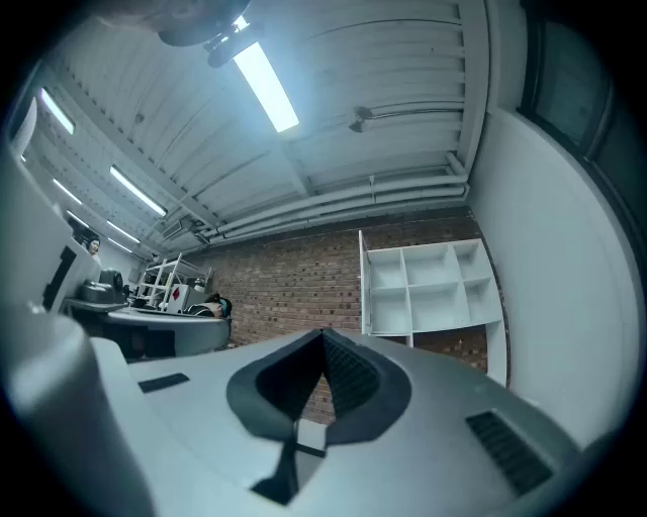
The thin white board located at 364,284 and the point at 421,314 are 2 feet apart.
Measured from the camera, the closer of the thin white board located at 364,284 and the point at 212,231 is the thin white board located at 364,284.
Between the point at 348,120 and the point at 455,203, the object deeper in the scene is the point at 455,203.
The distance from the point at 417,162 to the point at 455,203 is 2 feet.
